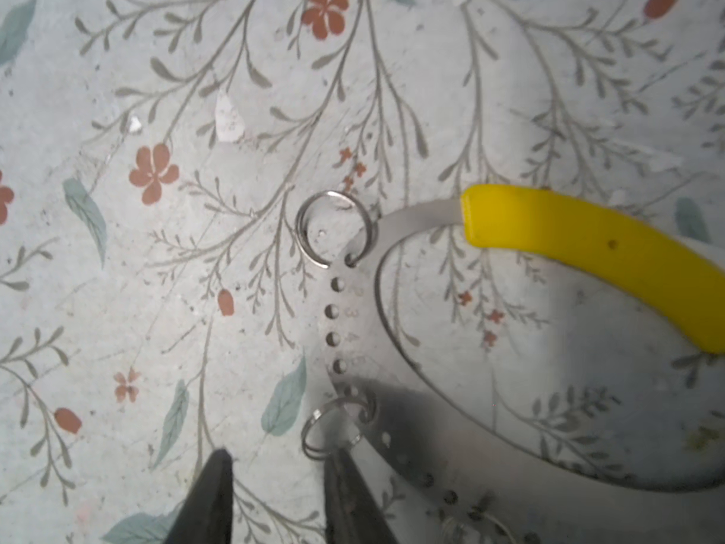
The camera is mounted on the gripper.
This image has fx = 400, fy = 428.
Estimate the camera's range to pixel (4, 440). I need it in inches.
4.9 inches
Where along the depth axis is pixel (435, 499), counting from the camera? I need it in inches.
5.2 inches
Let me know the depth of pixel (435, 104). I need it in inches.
5.0 inches
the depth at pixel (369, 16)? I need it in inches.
4.9 inches
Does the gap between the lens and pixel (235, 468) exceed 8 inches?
no
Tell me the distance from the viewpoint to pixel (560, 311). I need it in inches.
5.2 inches
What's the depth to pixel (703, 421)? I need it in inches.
5.4 inches
